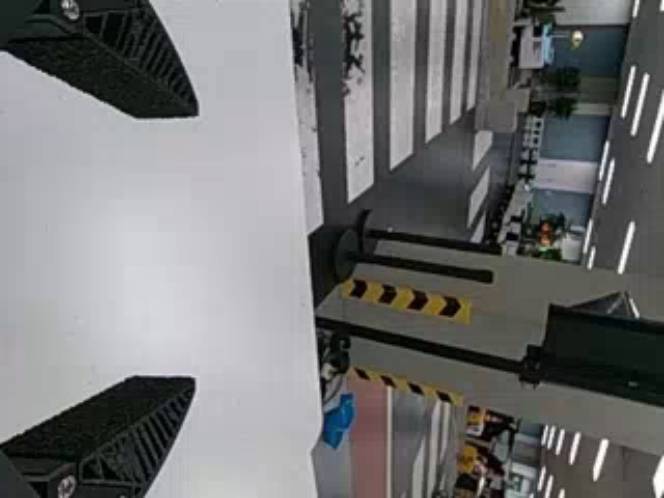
The depth of the surface at 9,231 is 33 cm.
The estimated depth of the surface at 625,183 from the camera is 898 cm.
In the comparison between the surface at 644,212 and the surface at 459,137, the closer to the camera is the surface at 459,137.
Checking the surface at 658,235 against the surface at 602,25, the one with less depth is the surface at 658,235.
